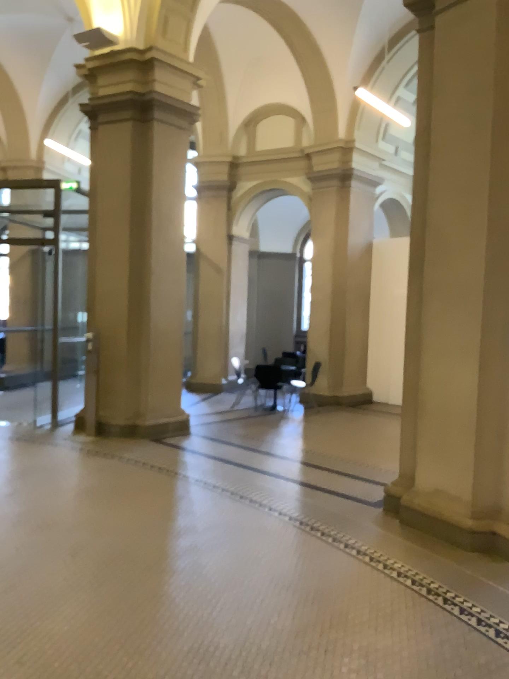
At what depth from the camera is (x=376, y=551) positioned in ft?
12.8

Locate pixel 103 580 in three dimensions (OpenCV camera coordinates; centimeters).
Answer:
(-88, 146, 335)

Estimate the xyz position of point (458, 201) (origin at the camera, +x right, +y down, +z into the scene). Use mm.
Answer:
(1474, -937, 4117)

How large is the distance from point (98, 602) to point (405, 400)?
2.63 m

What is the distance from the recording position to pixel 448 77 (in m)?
4.22

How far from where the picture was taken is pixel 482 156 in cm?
395

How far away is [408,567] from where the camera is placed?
3.67 meters

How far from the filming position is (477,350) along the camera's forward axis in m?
3.90

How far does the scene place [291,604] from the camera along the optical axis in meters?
3.16

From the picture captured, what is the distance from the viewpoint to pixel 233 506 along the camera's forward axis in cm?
469

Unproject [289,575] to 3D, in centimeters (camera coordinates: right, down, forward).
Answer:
(22, 149, 351)

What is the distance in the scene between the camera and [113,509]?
4523 millimetres

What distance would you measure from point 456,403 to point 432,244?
47.4 inches

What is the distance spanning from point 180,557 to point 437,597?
159cm

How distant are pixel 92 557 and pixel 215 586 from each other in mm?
873

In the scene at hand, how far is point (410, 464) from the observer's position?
449 centimetres
